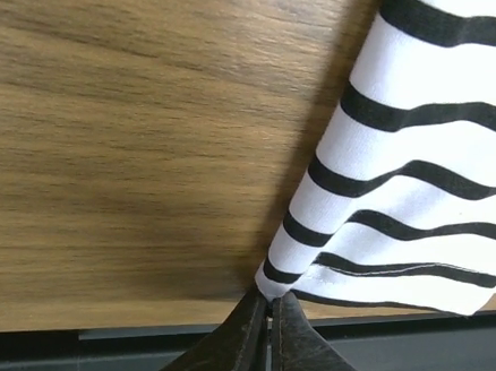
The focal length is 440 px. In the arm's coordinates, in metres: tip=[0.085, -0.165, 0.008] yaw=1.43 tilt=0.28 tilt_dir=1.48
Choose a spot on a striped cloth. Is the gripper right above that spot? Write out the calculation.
Striped cloth: pixel (478, 171)
Where the gripper would land: (268, 291)
Offset right in the picture ≈ 0.057 m
Offset up in the picture ≈ 0.047 m
Picture right, in the arm's axes = (cos(yaw), sin(yaw)) = (cos(1.43), sin(1.43)) = (0.140, 0.990)
Picture up, in the arm's axes = (-sin(yaw), cos(yaw)) = (-0.990, 0.140)
Move = offset right × picture right + offset up × picture up = 0.057 × (0.140, 0.990) + 0.047 × (-0.990, 0.140) = (-0.039, 0.063) m
New position = tip + move = (0.085, -0.165) + (-0.039, 0.063) = (0.046, -0.102) m
Distance to move = √((-0.039)² + 0.063²) = 0.074 m
Lined up (within 0.02 m)? 0.074 ≥ 0.02, so no
